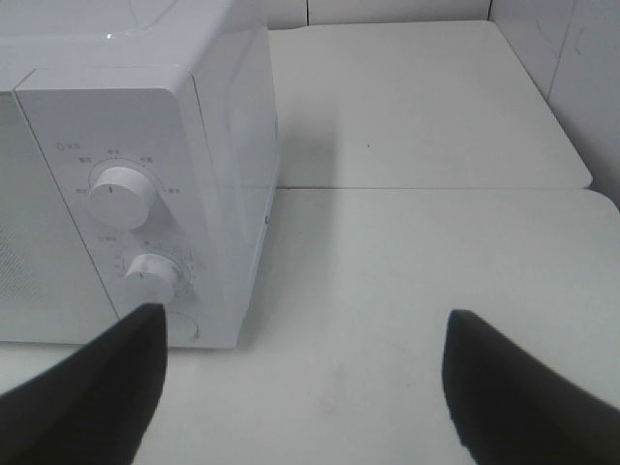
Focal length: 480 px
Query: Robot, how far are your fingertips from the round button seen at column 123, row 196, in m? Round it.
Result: approximately 0.21 meters
